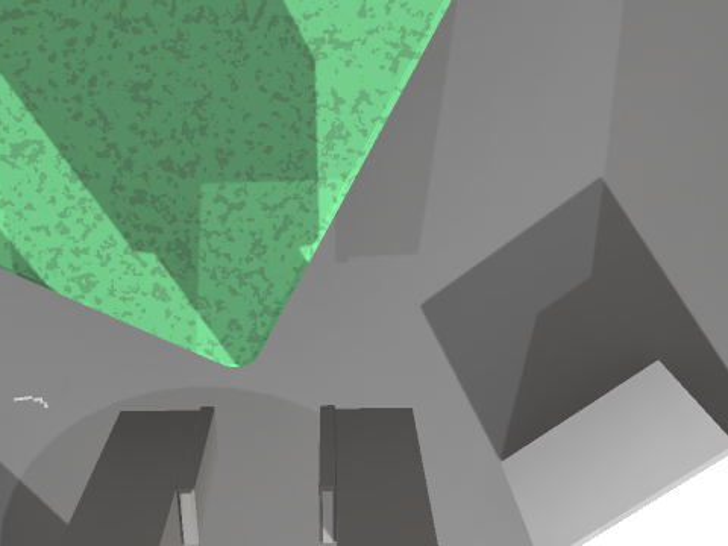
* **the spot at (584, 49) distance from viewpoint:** 5.0 inches
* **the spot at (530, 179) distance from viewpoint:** 5.3 inches
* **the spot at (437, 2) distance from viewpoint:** 3.6 inches
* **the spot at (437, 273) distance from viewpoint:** 5.5 inches
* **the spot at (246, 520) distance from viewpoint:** 6.1 inches
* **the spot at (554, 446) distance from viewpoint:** 5.8 inches
